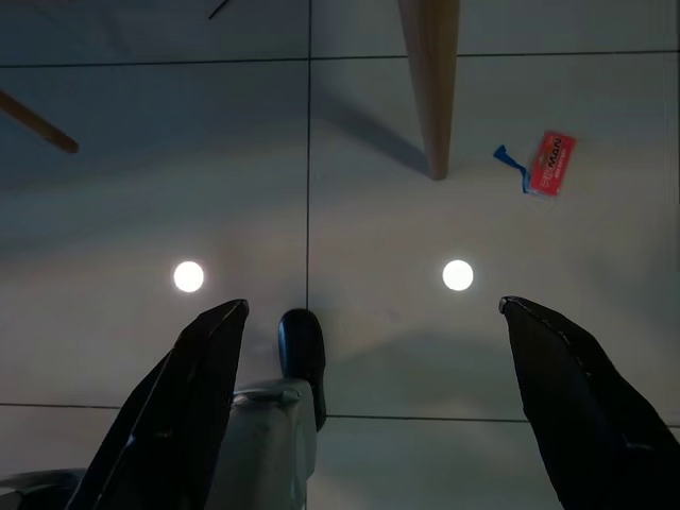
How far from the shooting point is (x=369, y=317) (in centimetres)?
67.9

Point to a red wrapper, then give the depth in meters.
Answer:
[551, 160], 0.665 meters

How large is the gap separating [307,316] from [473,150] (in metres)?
0.370

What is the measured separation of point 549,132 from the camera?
0.667 metres

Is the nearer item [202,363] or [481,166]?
[202,363]

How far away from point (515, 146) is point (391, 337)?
35.9 cm

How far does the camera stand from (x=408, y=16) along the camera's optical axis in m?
0.327

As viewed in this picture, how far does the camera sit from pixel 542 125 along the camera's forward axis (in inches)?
26.31

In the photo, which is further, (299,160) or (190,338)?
(299,160)

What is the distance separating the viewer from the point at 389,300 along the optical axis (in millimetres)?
677

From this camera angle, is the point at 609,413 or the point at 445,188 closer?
the point at 609,413

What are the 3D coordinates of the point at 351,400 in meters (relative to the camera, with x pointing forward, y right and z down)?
(0.675, 0.019, 0.237)

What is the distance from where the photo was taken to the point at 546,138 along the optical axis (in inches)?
26.28

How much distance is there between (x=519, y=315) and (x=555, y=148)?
0.655m

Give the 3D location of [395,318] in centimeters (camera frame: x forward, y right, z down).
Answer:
(67.5, 8.9, 10.8)

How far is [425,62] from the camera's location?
1.219 feet

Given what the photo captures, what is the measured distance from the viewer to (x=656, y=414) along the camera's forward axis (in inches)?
2.81

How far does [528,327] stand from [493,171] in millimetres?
622
